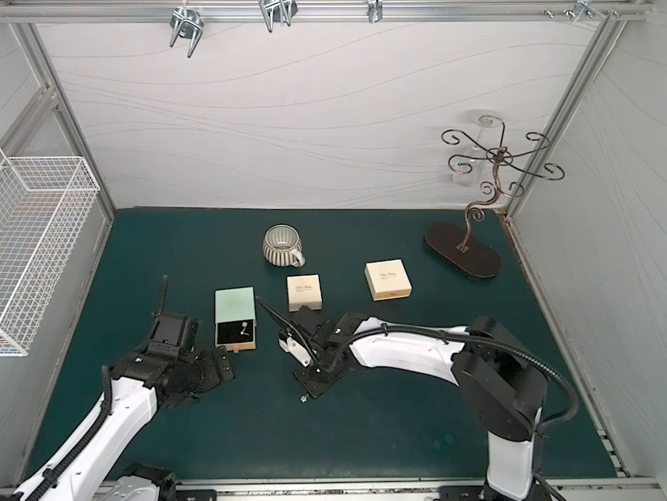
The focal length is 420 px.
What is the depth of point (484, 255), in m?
1.128
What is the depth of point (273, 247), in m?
1.070
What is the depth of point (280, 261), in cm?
107.7
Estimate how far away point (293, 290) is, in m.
1.023
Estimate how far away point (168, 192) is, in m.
1.226
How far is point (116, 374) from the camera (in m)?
0.570
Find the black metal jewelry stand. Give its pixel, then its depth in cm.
(451, 243), 113.6 cm
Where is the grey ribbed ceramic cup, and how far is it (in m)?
(279, 238), 1.058 m
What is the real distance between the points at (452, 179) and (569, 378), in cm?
53.5
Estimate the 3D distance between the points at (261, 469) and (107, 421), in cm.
40.0
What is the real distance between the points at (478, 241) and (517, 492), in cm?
68.9
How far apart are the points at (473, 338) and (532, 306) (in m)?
0.644
